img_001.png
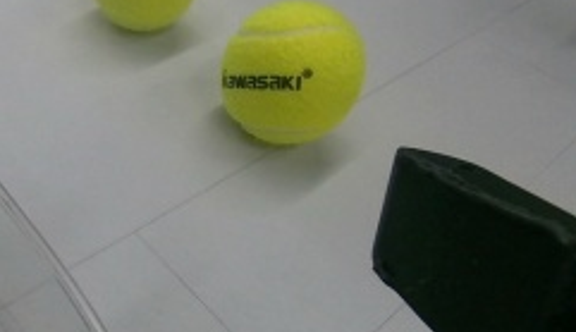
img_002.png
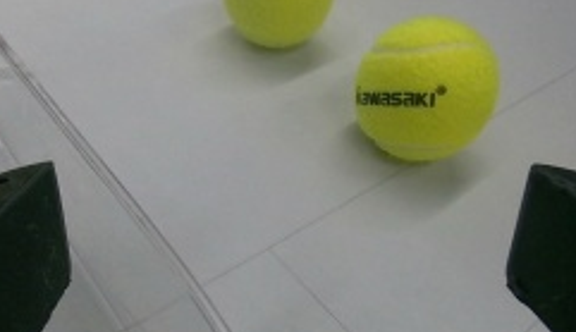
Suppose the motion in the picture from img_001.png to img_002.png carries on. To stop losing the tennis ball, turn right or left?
right
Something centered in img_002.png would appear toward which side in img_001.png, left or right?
left
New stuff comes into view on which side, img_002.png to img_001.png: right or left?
right
